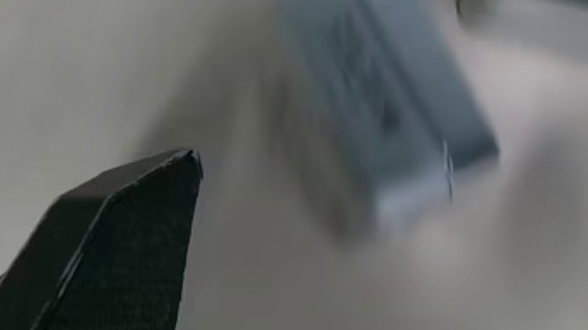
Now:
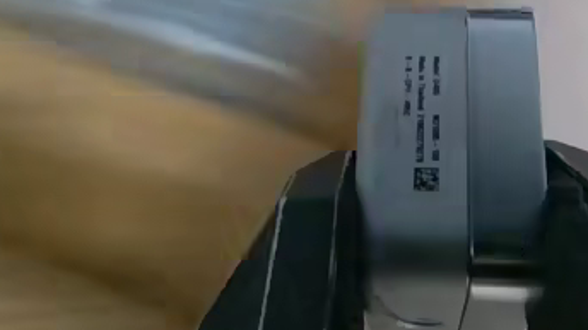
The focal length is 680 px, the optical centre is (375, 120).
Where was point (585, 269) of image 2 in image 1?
on the gripper
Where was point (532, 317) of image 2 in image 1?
on the gripper
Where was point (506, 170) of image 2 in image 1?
moved
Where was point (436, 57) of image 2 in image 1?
moved
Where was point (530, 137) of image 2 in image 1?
moved
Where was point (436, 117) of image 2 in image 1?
moved
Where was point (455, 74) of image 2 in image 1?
moved
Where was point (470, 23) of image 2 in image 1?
moved
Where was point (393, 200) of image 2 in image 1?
moved
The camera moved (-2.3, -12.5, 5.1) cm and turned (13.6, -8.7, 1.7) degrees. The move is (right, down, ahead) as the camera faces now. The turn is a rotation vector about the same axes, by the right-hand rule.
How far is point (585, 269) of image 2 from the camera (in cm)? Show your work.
Match in image 1: it moves with the camera, so can't triangulate
Depth: about 6.6 cm
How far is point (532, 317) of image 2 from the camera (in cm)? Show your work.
Match in image 1: it moves with the camera, so can't triangulate
Depth: about 8.2 cm
